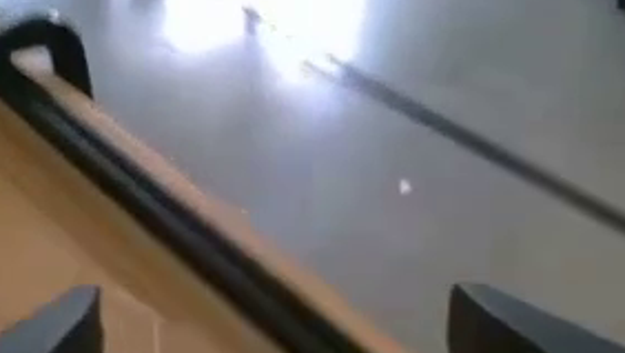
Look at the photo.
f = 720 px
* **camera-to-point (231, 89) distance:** 2.09 meters
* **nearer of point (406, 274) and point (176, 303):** point (176, 303)
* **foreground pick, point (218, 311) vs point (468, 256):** point (218, 311)
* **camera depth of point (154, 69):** 2.17 meters
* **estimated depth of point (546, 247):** 1.63 meters
